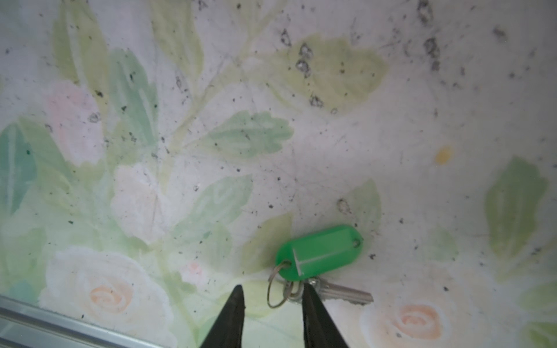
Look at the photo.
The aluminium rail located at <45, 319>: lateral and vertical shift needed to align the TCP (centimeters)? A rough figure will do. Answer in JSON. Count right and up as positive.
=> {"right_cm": -16, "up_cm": -6}
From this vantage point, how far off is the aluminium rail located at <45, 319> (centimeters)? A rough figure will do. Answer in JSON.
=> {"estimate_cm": 14}
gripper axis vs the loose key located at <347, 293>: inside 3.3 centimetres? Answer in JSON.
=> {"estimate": false}
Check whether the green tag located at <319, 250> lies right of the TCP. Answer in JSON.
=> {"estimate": true}
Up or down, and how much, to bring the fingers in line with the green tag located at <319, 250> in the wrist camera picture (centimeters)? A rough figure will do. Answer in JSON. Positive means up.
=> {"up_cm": 1}
